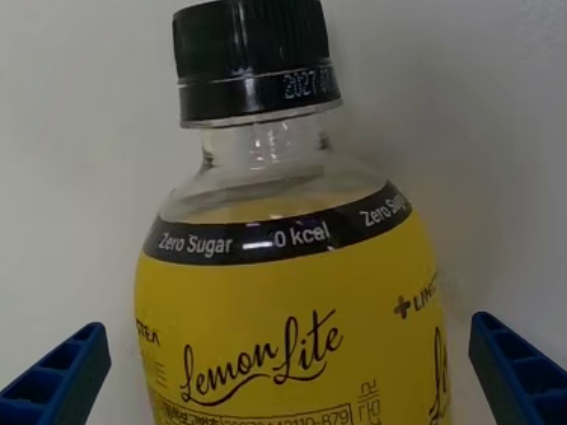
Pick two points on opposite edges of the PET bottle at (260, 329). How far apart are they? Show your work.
True size ≈ 5.6 cm
Edge pixels: (140, 341), (441, 313)
Apparent size = √((441 − 140)² + (341 − 313)²) = 302 px
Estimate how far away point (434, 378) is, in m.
0.107
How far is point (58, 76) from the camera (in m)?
0.176
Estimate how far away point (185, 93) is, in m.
0.111
